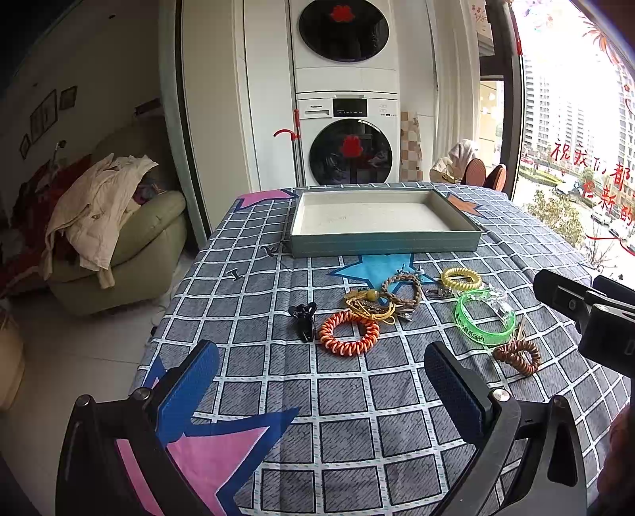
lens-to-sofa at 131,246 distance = 80 cm
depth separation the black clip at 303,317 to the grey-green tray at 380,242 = 10 cm
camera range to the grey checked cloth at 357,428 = 15 cm
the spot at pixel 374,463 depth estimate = 13 cm
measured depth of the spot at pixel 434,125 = 133 cm
